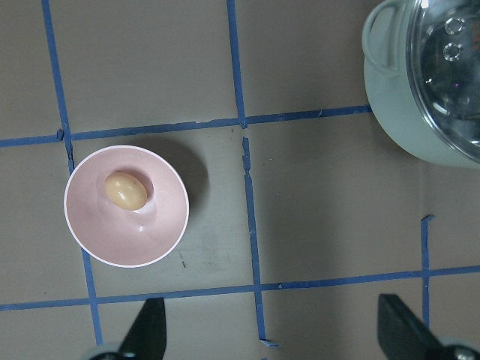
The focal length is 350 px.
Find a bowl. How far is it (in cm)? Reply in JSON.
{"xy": [150, 239], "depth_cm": 46.7}
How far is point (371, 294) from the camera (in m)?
0.499
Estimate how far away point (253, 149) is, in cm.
47.2
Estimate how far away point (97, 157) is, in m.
0.416
